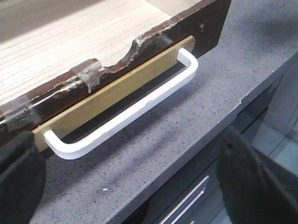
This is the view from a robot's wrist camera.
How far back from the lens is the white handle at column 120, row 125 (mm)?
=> 257 mm.
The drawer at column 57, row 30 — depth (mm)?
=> 373 mm.
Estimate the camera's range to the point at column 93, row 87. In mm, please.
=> 247 mm.
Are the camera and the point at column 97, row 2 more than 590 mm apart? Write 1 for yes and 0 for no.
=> 0
